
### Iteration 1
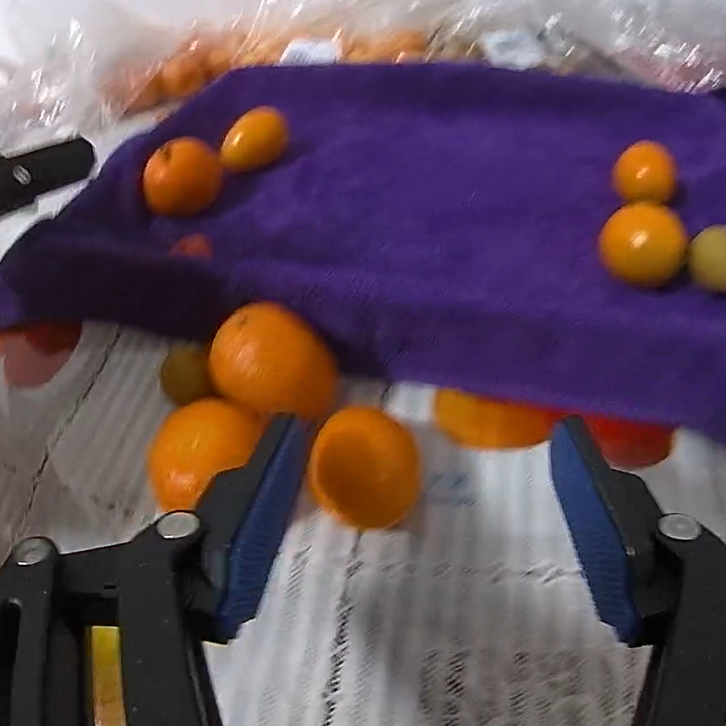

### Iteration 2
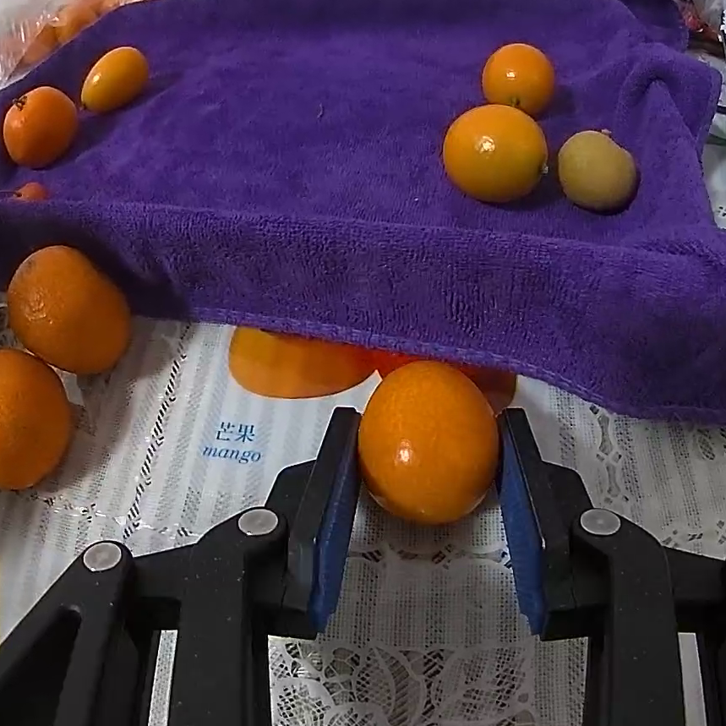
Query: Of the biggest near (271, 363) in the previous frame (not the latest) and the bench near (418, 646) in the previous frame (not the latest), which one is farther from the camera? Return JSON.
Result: {"value": "biggest"}
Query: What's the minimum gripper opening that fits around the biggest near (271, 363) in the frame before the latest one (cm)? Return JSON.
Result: {"value_cm": 4.2}
